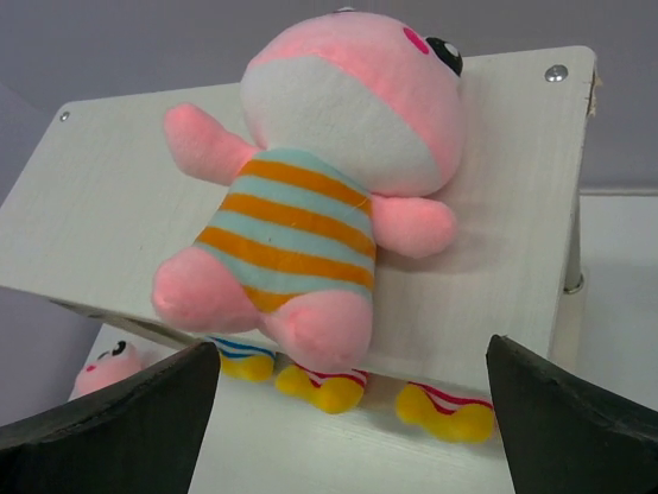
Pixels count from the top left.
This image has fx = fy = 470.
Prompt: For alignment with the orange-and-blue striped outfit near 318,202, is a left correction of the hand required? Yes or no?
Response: yes

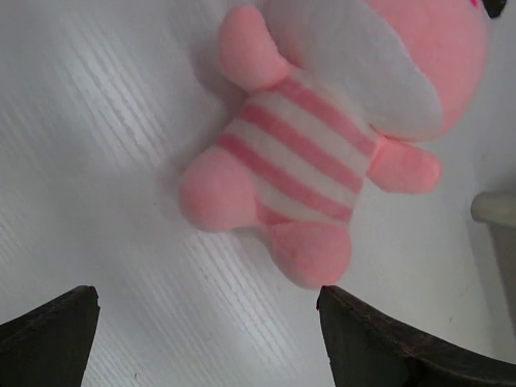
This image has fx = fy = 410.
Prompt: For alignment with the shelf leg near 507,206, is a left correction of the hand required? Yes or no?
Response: no

